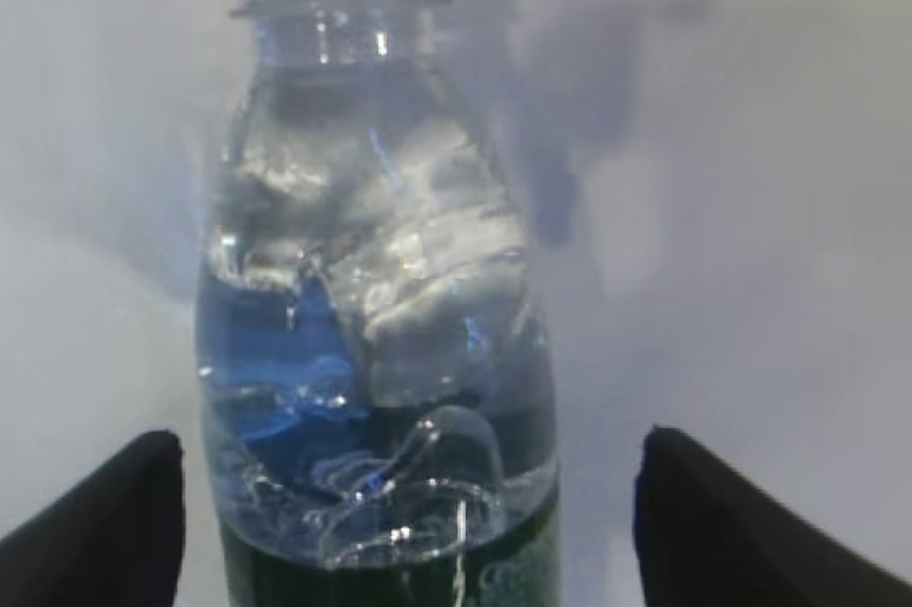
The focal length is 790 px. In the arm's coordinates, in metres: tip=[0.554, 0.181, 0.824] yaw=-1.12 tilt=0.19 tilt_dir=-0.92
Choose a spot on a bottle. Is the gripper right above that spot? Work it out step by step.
Bottle: at (381, 433)
Spot straight below the gripper: (412, 486)
Offset right in the picture ≈ -0.005 m
Offset up in the picture ≈ 0.009 m
Picture right, in the arm's axes = (cos(yaw), sin(yaw)) = (cos(-1.12), sin(-1.12)) = (0.436, -0.900)
Picture up, in the arm's axes = (-sin(yaw), cos(yaw)) = (0.900, 0.436)
Move = offset right × picture right + offset up × picture up = -0.005 × (0.436, -0.900) + 0.009 × (0.900, 0.436) = (0.006, 0.008) m
Target = tip + move = (0.554, 0.181) + (0.006, 0.008) = (0.560, 0.189) m
Distance to move = √(0.006² + 0.008²) = 0.010 m
Lined up (within 0.02 m)? 0.010 < 0.02, so yes
